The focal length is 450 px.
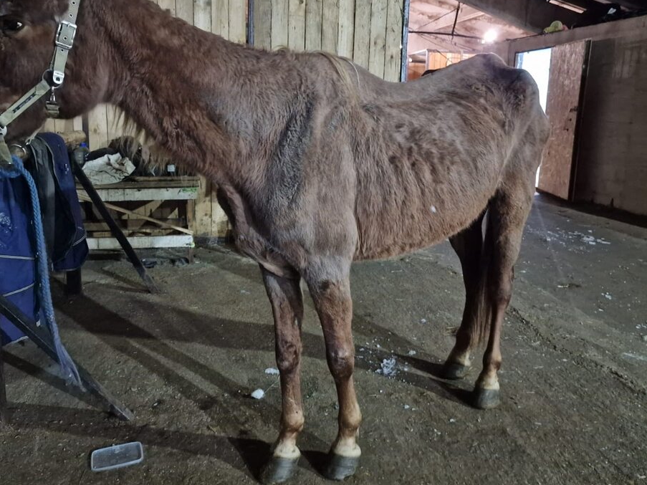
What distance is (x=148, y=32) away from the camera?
1550mm

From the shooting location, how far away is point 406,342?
3.25 m

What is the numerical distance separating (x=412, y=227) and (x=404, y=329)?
1.52 metres

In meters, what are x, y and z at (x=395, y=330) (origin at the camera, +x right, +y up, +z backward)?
(0.52, -0.64, -3.42)

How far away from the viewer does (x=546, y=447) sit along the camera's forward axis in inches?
89.8

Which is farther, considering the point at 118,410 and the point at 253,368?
the point at 253,368

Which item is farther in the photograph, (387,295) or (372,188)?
(387,295)

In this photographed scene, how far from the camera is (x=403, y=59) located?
5072mm

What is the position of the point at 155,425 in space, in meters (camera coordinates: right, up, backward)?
(-0.86, -0.92, -2.29)

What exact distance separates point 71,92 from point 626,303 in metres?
4.36

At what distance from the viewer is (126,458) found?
6.70 feet

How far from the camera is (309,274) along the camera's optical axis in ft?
5.99

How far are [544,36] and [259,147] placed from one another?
935 centimetres

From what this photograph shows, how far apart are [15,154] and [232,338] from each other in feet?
6.29

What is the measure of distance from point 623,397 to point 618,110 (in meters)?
6.65

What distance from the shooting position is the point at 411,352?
123 inches

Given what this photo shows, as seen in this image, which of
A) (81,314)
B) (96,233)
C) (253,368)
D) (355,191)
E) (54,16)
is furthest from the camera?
(96,233)

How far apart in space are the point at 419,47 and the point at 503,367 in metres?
15.6

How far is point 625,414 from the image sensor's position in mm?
2550

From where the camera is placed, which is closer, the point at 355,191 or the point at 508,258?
the point at 355,191

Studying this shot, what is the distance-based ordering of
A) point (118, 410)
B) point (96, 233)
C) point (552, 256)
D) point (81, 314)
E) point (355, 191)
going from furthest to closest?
point (552, 256)
point (96, 233)
point (81, 314)
point (118, 410)
point (355, 191)

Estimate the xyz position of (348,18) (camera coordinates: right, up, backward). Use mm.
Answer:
(277, 2507, -4899)

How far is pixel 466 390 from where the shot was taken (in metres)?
2.73
